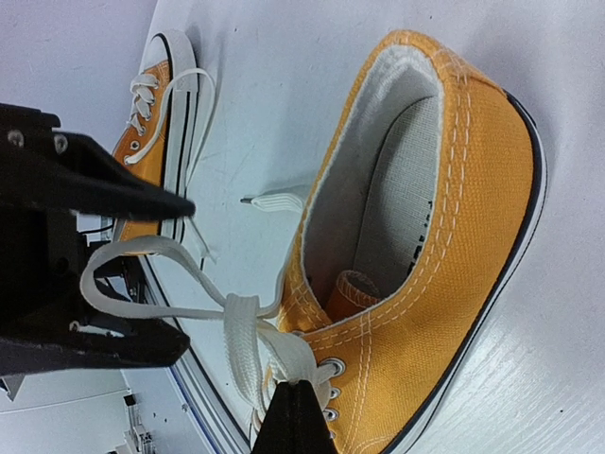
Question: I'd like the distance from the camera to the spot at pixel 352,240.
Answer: The spot at pixel 352,240 sits about 0.127 meters away.

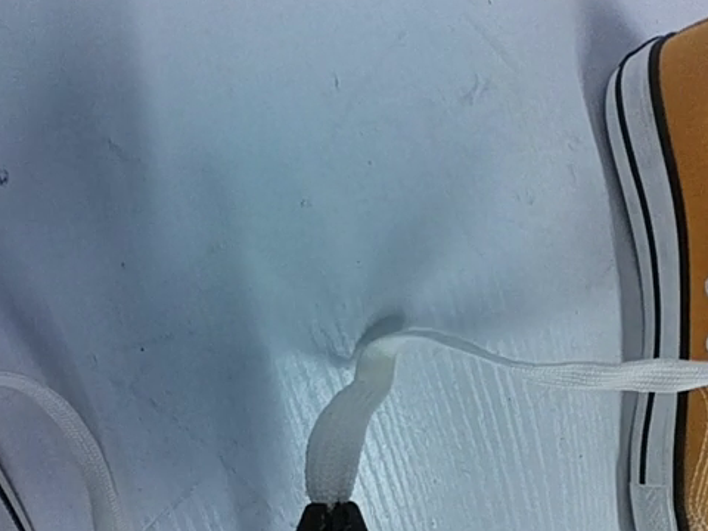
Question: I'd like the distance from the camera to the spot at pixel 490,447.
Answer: The spot at pixel 490,447 sits about 0.162 meters away.

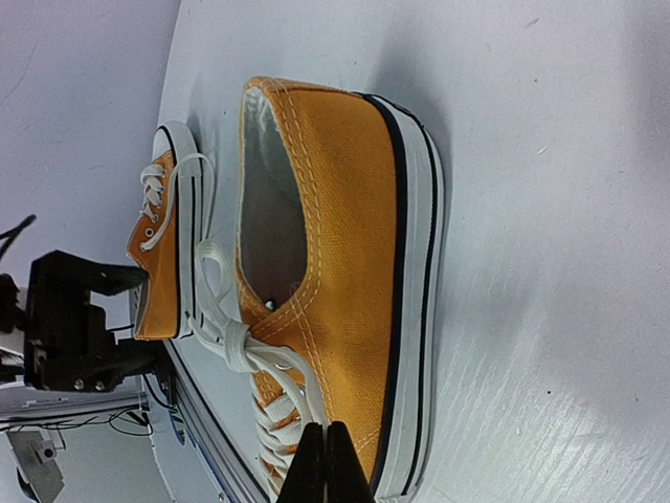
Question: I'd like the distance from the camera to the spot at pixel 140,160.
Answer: The spot at pixel 140,160 sits about 0.587 meters away.

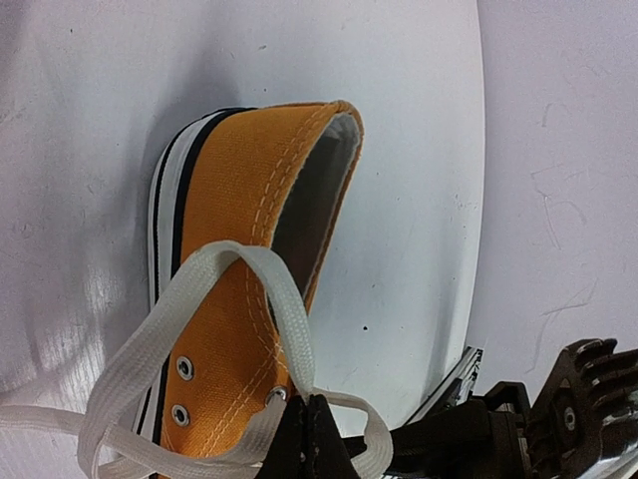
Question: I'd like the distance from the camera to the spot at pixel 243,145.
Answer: The spot at pixel 243,145 sits about 0.102 meters away.

